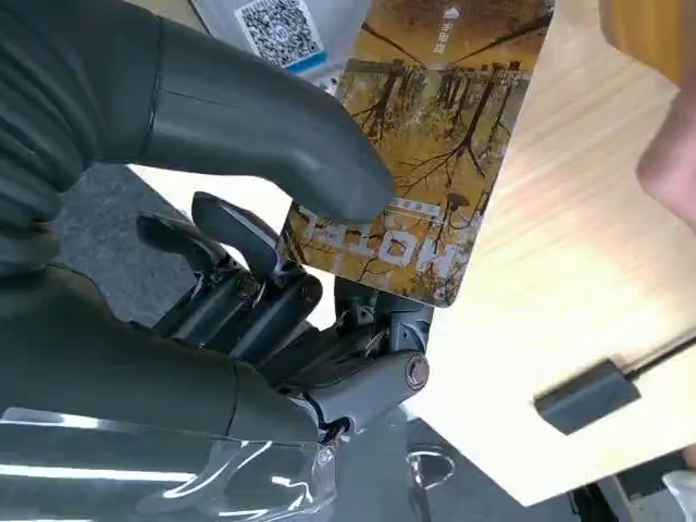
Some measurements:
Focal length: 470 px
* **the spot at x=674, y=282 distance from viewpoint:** 293 mm
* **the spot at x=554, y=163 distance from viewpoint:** 234 mm
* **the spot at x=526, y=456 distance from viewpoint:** 429 mm
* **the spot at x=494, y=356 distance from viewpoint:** 328 mm
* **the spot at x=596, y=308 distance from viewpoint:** 304 mm
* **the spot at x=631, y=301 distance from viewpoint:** 302 mm
